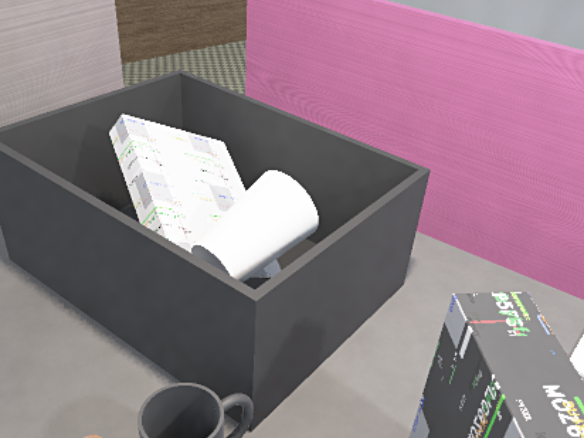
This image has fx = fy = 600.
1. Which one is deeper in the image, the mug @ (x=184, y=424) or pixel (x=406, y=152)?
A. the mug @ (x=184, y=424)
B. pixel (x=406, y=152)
B.
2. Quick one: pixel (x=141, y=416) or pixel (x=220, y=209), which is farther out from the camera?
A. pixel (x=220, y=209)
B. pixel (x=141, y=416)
A.
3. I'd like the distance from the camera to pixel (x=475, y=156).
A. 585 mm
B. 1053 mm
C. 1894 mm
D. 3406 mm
B.
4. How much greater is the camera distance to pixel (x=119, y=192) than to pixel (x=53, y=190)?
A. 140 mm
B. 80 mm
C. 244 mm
C.
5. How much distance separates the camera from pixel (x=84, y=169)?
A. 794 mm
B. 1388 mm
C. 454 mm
A.
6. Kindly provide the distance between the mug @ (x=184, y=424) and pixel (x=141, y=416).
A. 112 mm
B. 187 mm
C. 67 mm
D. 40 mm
C.
